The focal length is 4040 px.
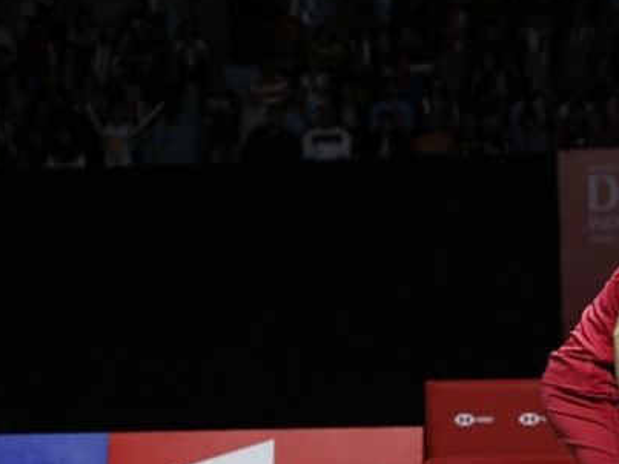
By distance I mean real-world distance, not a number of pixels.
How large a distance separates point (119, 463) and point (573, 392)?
6.02m

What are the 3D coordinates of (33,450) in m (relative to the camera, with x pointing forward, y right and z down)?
(18.51, -1.27, 1.00)

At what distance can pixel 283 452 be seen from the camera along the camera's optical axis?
18.4 metres

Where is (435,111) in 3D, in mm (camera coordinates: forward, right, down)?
(27876, 869, -832)

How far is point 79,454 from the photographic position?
18.5 m

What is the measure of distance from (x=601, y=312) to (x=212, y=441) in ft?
19.3

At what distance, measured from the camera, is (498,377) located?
25114 millimetres

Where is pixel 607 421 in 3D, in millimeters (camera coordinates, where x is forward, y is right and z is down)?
(12622, 930, 592)

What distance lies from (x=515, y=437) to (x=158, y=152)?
964 cm

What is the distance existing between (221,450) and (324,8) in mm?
16330

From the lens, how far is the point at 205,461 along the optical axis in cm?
1843

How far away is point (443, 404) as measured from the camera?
65.5ft

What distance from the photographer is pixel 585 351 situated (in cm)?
1282

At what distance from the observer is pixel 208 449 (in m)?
18.5

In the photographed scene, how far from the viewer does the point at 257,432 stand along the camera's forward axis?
18603mm

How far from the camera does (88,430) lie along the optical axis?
86.6ft
